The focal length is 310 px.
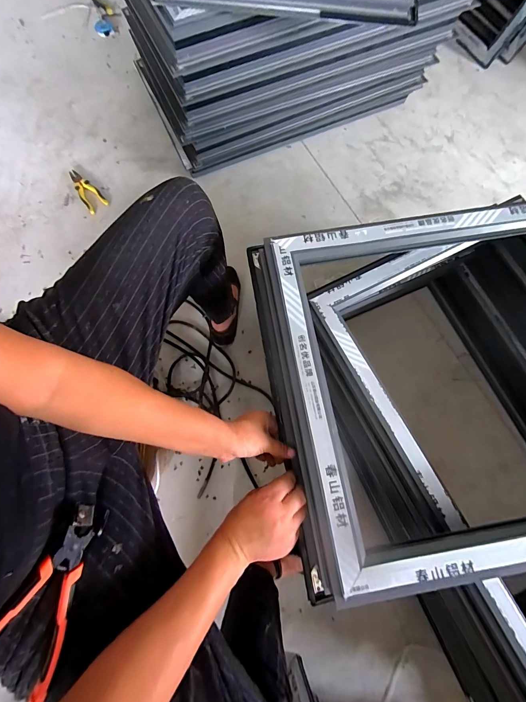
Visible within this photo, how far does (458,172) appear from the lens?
1078 millimetres

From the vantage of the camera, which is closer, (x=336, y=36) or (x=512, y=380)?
(x=336, y=36)

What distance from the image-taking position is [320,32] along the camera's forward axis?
0.709 metres

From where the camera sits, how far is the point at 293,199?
1.041 metres

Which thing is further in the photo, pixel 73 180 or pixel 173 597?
pixel 73 180

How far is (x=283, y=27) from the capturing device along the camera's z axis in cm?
65.3

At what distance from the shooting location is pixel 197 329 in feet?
3.041

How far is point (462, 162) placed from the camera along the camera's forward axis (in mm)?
1093

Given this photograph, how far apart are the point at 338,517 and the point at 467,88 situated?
1631 millimetres

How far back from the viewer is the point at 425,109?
3.728 ft

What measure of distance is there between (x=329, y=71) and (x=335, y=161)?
0.273 metres

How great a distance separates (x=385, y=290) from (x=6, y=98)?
149.1 cm

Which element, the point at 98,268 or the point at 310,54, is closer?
the point at 98,268

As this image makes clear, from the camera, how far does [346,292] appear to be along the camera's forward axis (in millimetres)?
558

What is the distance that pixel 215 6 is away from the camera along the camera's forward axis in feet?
1.902

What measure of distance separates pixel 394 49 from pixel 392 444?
113.9cm

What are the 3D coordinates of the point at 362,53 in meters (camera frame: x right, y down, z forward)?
(0.289, -0.875, 0.843)

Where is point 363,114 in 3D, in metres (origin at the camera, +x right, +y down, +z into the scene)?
(0.375, -0.893, 1.101)

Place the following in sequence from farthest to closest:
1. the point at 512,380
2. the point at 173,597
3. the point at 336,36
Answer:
the point at 512,380 → the point at 336,36 → the point at 173,597

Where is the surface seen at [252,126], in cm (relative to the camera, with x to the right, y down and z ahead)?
(-3.7, -72.1, 92.3)

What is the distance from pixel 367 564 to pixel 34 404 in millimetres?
422

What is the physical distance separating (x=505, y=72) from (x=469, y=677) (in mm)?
1918

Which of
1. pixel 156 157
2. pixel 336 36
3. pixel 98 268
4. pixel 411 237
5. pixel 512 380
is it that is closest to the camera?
pixel 98 268
